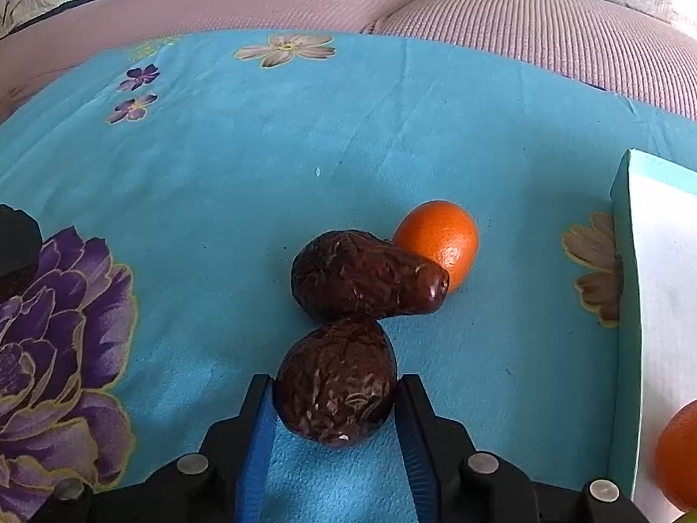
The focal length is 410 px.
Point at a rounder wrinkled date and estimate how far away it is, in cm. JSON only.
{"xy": [339, 375], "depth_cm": 11.1}
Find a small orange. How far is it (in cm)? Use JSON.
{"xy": [440, 232], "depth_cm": 14.3}
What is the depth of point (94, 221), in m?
0.203
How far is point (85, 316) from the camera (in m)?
0.161
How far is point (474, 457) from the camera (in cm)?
7.7
